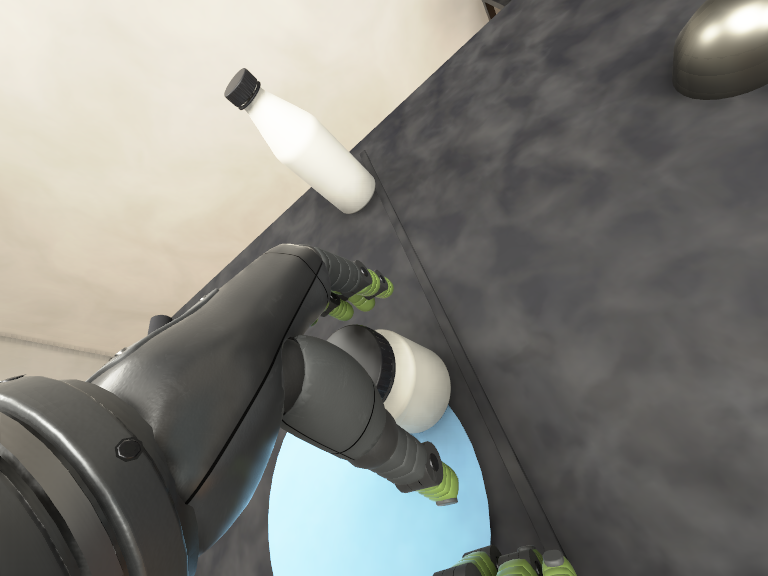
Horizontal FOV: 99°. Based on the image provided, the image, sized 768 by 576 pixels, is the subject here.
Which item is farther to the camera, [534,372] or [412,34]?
[412,34]

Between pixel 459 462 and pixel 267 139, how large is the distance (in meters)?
0.34

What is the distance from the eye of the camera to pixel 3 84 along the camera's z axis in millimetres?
1079

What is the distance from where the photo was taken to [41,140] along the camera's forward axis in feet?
4.00

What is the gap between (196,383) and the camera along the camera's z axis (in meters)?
0.07

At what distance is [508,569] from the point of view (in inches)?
5.03

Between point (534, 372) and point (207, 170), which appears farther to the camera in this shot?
point (207, 170)

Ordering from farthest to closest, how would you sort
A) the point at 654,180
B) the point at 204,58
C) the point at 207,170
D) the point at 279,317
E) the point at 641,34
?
the point at 207,170, the point at 204,58, the point at 641,34, the point at 654,180, the point at 279,317

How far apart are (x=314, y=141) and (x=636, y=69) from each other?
0.29 meters

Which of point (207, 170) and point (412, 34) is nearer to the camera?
point (412, 34)

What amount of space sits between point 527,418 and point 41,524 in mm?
237

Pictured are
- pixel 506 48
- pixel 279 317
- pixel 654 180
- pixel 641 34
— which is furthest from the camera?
pixel 506 48

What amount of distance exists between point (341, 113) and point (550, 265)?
143.8 centimetres

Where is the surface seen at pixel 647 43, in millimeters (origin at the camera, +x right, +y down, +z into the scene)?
(220, -204, 277)

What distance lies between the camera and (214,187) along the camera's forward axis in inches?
60.37

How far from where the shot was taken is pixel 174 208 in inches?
61.22

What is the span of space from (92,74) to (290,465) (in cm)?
149.5

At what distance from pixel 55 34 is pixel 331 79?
2.836 ft

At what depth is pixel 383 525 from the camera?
0.25m

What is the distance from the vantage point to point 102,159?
4.330ft

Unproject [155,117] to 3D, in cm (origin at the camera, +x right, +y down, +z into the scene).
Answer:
(-87.0, -64.9, 126.4)

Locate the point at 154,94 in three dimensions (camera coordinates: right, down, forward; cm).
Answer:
(-83.7, -70.6, 121.0)

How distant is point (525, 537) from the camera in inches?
7.91
